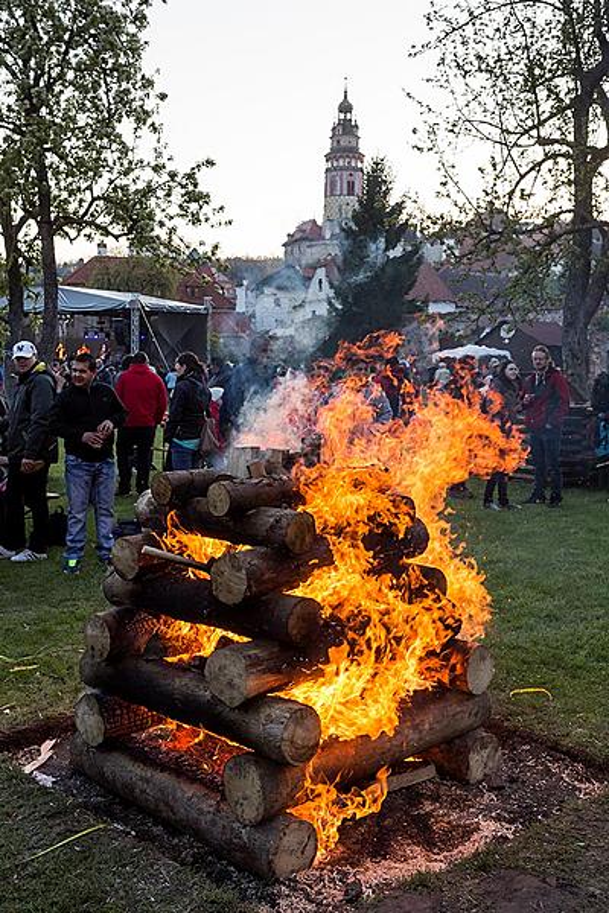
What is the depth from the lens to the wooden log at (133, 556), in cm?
492.2
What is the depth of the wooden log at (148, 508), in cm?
508.2
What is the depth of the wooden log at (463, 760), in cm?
499.2
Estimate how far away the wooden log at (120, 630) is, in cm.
496.9
